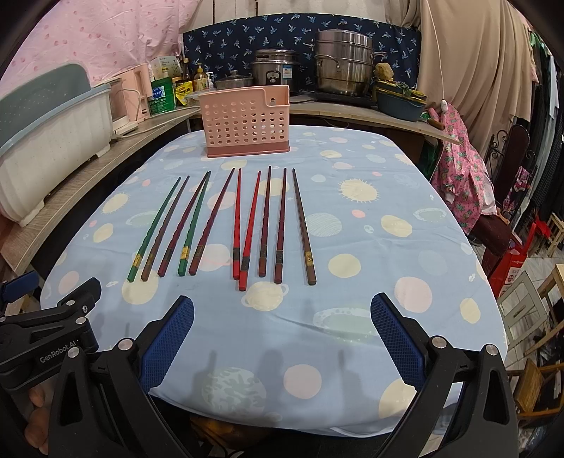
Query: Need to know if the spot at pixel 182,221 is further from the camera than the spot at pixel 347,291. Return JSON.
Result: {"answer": true}
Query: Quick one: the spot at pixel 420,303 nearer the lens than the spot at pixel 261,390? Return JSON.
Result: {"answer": false}
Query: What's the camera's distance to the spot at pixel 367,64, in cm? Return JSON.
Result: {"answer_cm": 67.6}
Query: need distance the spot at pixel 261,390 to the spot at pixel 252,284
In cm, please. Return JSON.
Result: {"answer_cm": 10.6}
